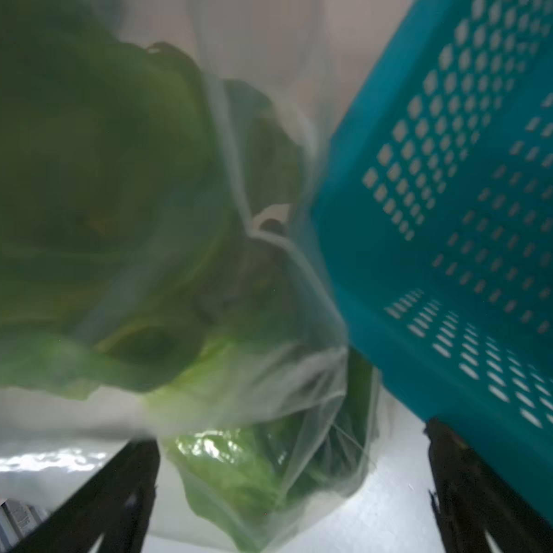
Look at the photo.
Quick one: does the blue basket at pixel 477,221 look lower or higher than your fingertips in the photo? higher
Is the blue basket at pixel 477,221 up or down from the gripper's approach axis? up
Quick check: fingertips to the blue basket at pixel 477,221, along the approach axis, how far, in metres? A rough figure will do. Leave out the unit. 0.12
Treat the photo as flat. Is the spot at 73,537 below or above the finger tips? below
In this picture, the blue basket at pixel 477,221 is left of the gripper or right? right
